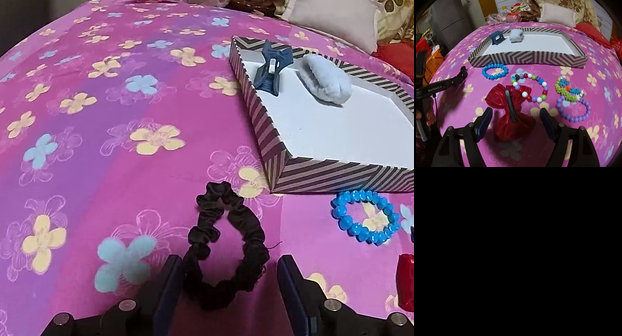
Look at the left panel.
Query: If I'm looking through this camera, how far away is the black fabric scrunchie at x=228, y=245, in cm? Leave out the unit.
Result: 13.2
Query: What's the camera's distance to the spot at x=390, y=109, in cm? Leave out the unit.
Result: 29.8
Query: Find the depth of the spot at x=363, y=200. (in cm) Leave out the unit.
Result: 16.4
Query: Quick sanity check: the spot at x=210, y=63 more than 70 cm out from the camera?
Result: No.
